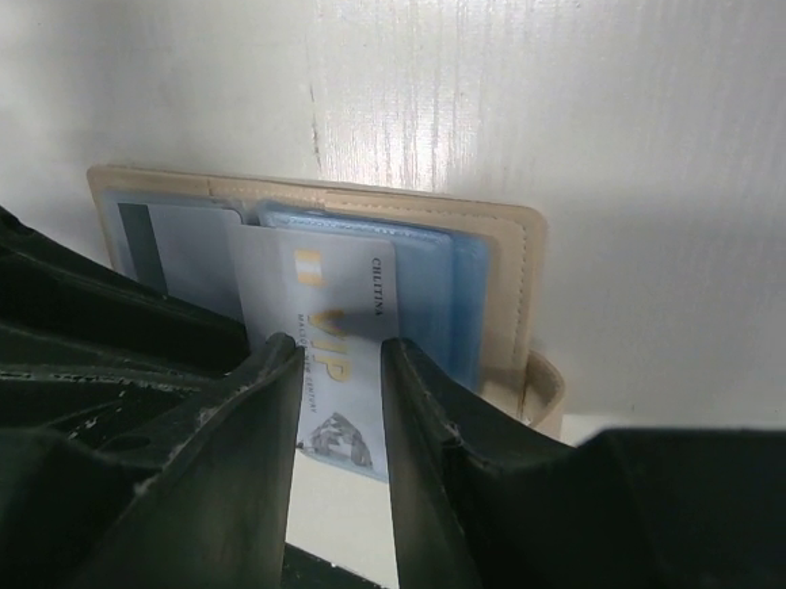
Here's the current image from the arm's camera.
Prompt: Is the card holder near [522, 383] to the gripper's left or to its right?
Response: right

